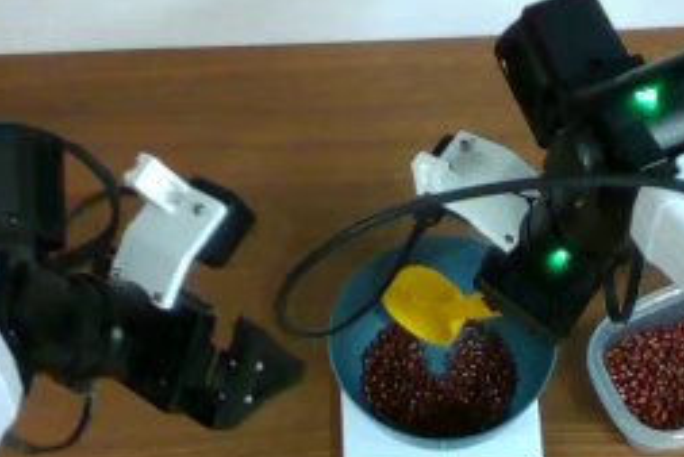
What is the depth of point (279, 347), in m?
0.740
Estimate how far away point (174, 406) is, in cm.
70.6
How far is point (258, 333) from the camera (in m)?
0.703
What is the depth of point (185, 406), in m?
0.713
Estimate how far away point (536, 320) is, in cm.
71.7
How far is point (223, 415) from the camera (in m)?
0.709
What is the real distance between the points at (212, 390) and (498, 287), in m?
0.176
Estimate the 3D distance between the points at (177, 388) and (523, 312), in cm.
20.3
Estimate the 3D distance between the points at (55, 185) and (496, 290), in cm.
25.0
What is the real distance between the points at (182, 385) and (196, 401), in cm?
2.0
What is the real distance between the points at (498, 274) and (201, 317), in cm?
17.3
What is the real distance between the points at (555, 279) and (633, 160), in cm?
17.1
